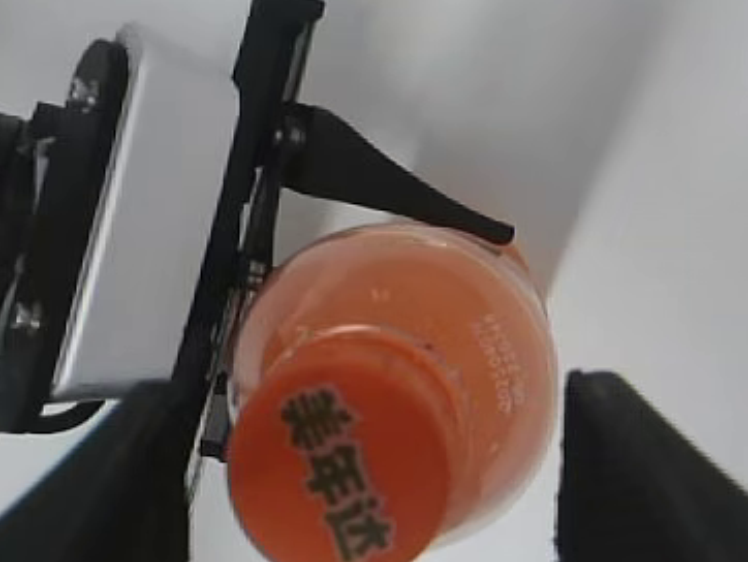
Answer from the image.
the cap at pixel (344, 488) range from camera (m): 0.12
